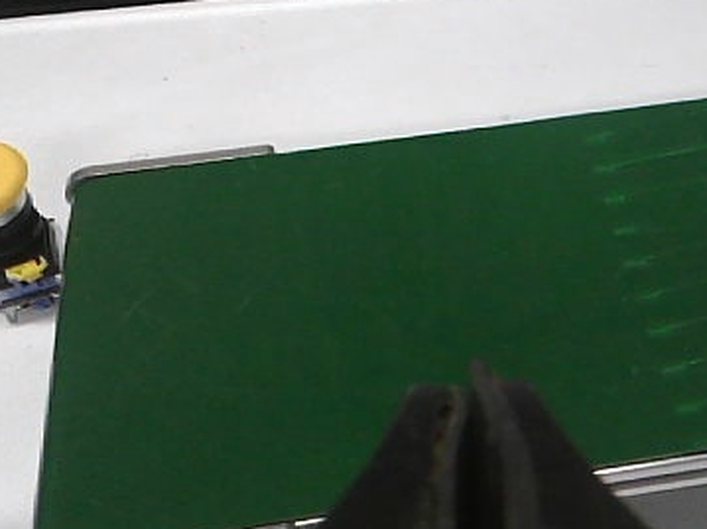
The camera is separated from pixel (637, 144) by 36.7 centimetres.
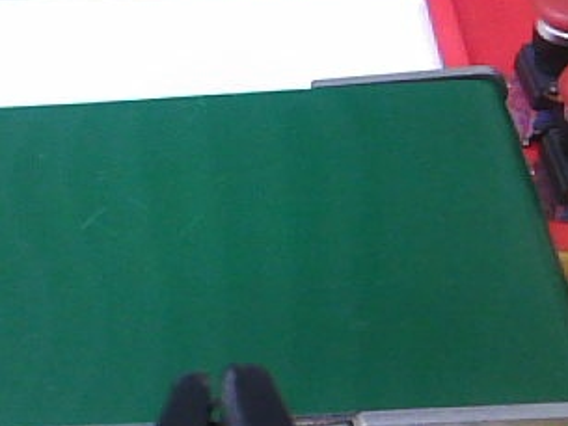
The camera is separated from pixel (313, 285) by 31.3 centimetres.
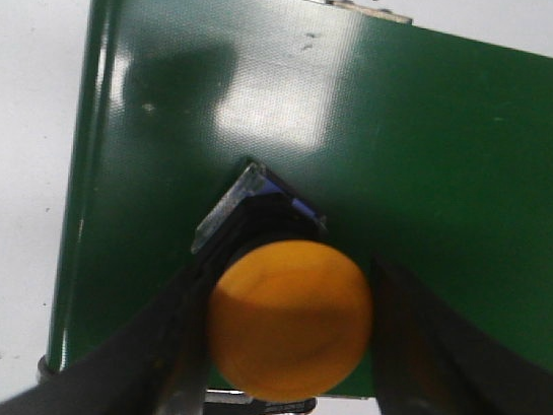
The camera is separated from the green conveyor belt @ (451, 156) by 19.4 centimetres.
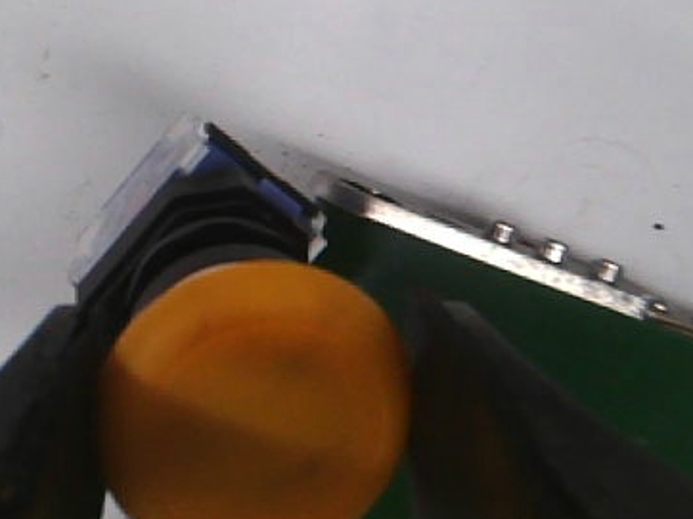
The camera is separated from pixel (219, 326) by 10.8 centimetres.
